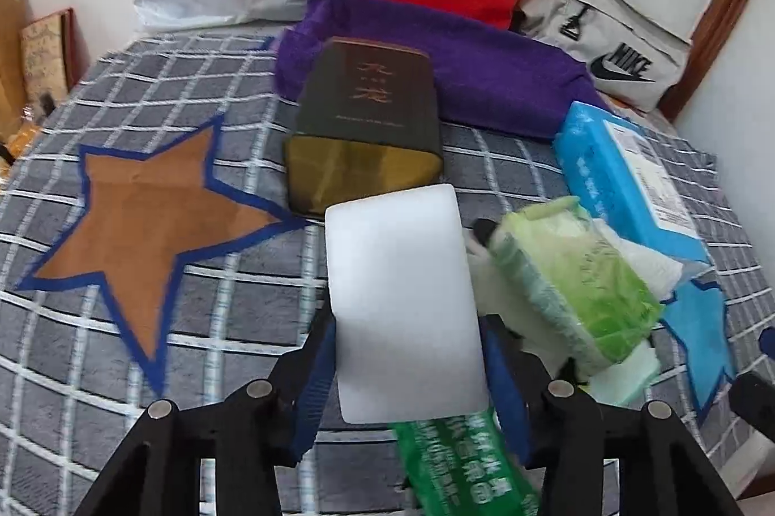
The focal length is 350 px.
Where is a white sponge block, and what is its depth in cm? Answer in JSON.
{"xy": [409, 360], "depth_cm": 10.6}
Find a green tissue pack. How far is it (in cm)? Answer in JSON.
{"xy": [478, 503], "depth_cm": 11.9}
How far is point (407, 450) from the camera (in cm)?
13.1
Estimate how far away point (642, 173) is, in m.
0.22
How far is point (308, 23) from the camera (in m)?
0.27
